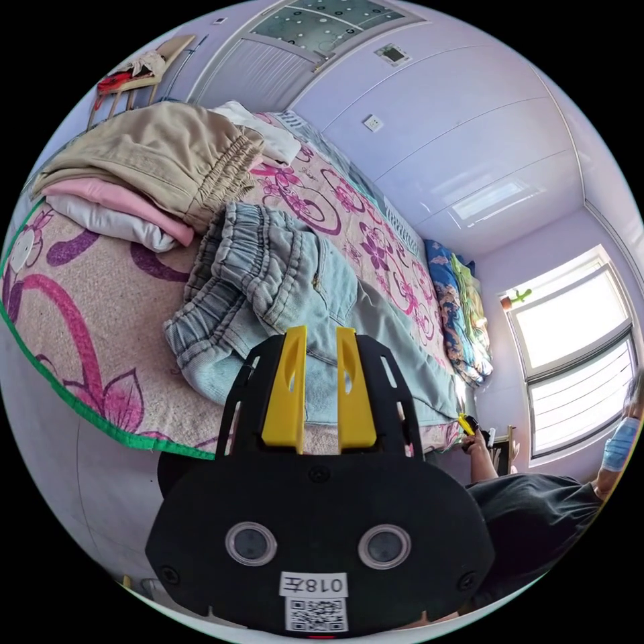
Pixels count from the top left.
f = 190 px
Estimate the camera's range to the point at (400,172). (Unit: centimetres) around 106 centimetres
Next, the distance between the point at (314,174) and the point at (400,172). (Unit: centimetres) around 101 centimetres
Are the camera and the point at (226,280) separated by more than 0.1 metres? yes
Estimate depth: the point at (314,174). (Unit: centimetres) around 53 centimetres
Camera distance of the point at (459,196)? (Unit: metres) around 1.08 metres
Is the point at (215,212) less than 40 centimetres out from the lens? yes
